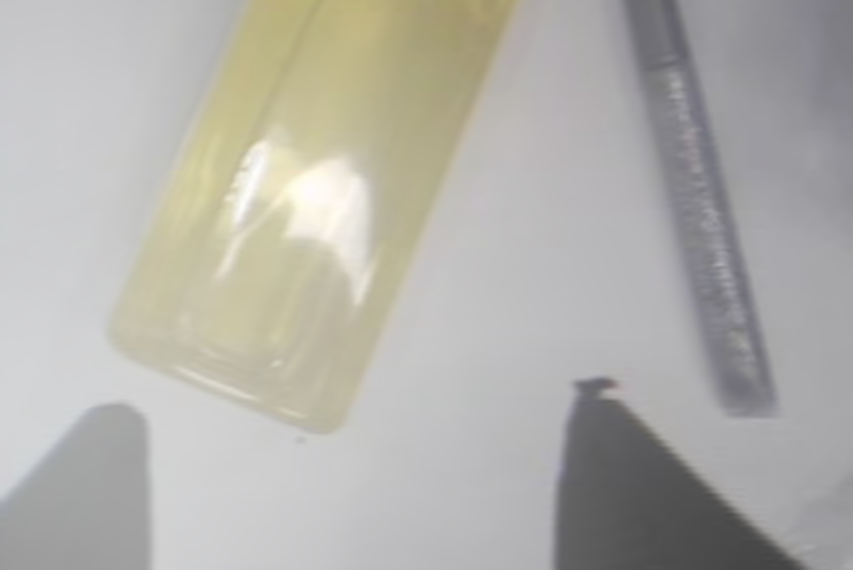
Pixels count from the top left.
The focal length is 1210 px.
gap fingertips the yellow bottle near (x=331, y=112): 16.0 cm
